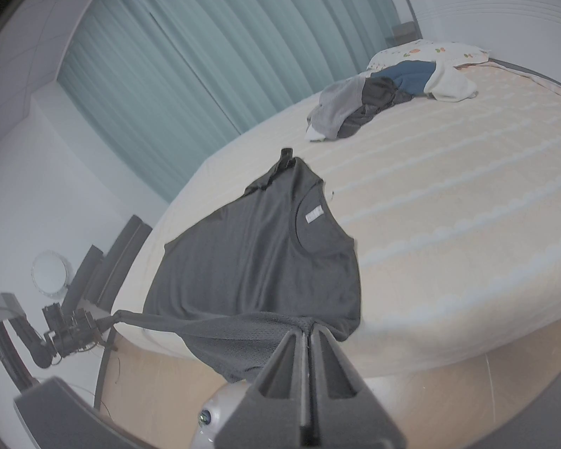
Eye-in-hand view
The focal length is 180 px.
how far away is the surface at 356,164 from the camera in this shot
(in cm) 33.2cm
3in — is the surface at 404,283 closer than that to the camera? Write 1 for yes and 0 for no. 0
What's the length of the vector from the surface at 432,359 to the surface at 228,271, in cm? 33.8cm
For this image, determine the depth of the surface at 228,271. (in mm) 339mm
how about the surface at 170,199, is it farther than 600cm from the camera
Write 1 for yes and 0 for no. 0
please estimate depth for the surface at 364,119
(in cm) 41.9cm
